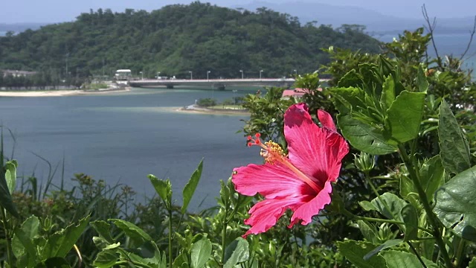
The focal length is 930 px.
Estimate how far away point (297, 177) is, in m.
0.88
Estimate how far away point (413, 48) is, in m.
1.96
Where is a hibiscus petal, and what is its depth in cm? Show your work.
Location: (314, 144)
Opposite edges: (291, 106), (335, 179)
Span in the image = √((335 − 291)² + (179 − 106)²) = 85 px
Physical span ≈ 8.0 cm
Depth = focal length × physical span / span in the image = 930 × 8.0 / 85 = 87.5 cm
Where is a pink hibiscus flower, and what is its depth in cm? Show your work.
Location: (293, 170)
Opposite edges: (245, 236), (330, 117)
Span in the image = √((330 − 245)² + (236 − 117)²) = 146 px
Physical span ≈ 13.7 cm
Depth = focal length × physical span / span in the image = 930 × 13.7 / 146 = 87.3 cm
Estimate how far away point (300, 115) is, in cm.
90.1
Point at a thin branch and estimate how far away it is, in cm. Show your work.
Location: (431, 33)
Opposite edges: (424, 4), (442, 68)
Span in the image = √((442 − 424)² + (68 − 4)²) = 66 px
Physical span ≈ 13.2 cm
Depth = focal length × physical span / span in the image = 930 × 13.2 / 66 = 186.0 cm
